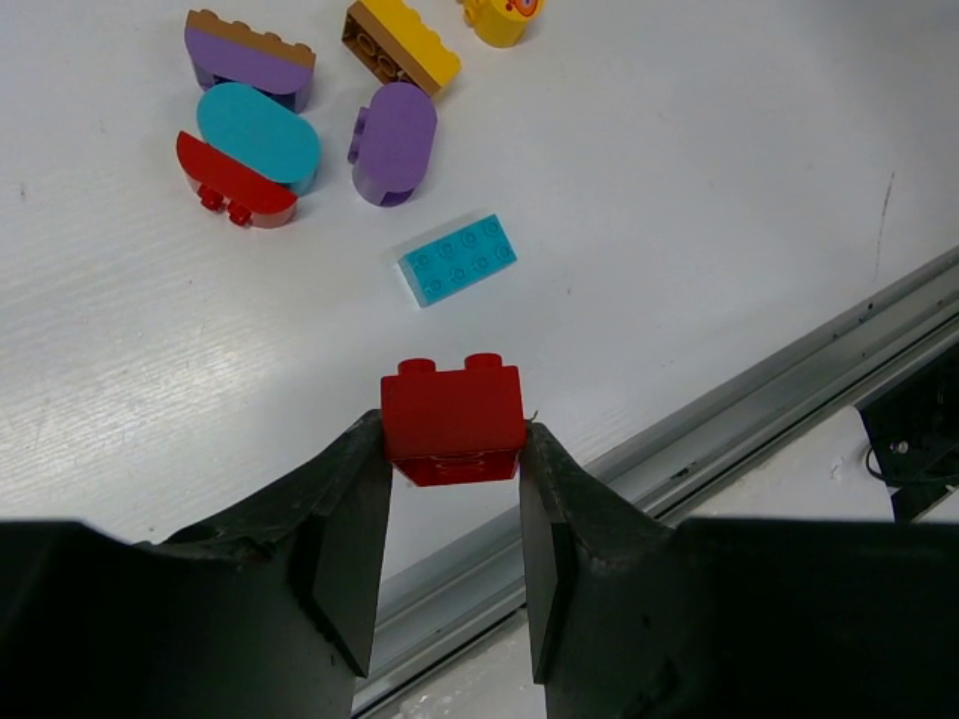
To focus on the small red studded plastic brick at [454, 426] instead of the purple brick at [394, 131], should a photographer set the lens farther or nearer?
nearer
If a waterline drawn on the image rose steadily from its bottom edge, which of the small red studded plastic brick at [454, 426] or the purple brick at [394, 131] would it reach last?
the purple brick
Under the convention that brightness falls off with distance from the lens in a depth image, which object shows up more dimly, the small red studded plastic brick at [454, 426] or the purple brick at [394, 131]?
the purple brick
